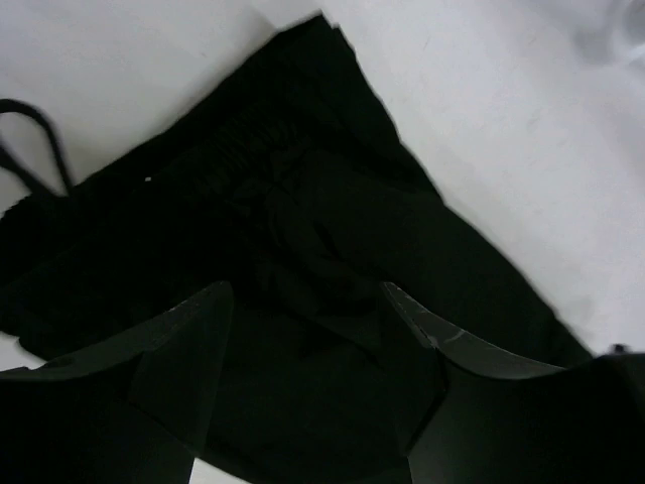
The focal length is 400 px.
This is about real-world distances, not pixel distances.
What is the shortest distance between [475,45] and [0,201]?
29.0 centimetres

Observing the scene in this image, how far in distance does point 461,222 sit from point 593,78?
0.523ft

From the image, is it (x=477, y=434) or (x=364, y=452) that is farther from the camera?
(x=364, y=452)

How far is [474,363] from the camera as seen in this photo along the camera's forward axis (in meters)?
0.07

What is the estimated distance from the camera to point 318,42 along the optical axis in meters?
0.21

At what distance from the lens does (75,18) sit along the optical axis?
0.18 metres

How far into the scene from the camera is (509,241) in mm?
329

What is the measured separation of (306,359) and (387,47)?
0.20 metres

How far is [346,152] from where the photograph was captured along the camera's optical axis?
0.24 m

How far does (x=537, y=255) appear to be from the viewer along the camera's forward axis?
0.35 metres

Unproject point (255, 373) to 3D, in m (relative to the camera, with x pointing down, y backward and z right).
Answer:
(0.074, -0.231, -0.041)

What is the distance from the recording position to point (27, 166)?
0.19 meters

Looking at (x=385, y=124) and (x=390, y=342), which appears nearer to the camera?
(x=390, y=342)

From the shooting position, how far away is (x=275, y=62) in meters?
0.21

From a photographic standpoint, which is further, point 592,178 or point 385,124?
point 592,178

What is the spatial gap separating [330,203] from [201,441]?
153 millimetres

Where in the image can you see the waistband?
[242, 176]

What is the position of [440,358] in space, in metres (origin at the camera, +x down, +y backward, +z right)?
(0.022, -0.078, 0.023)
